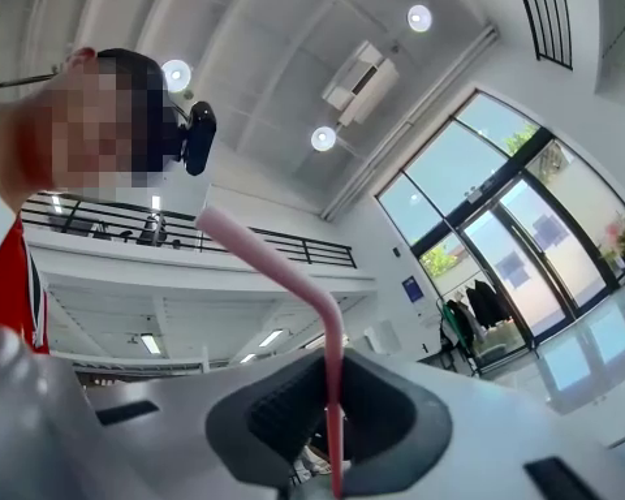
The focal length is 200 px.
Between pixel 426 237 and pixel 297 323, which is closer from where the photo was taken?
pixel 426 237

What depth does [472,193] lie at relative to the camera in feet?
8.871

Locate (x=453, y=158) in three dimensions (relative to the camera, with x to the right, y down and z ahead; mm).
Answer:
(2766, -1861, 3100)

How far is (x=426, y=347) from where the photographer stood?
110.97 inches

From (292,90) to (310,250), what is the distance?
3.467m

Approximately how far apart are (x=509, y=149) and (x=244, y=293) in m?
4.944

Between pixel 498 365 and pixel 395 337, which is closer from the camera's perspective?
pixel 498 365

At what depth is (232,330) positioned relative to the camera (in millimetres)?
4132

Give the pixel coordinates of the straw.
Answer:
(332,353)

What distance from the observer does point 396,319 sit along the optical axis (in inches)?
134.15

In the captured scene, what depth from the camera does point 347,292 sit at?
353.1cm

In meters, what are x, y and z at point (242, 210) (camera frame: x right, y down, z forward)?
(-1.431, -0.805, 3.924)

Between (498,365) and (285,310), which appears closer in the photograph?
(498,365)

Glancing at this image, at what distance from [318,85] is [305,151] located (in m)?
1.589

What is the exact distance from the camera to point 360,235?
176.72 inches

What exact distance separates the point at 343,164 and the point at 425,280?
12.296 feet

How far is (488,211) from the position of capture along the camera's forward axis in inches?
99.03

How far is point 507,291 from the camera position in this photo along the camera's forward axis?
2.146 metres
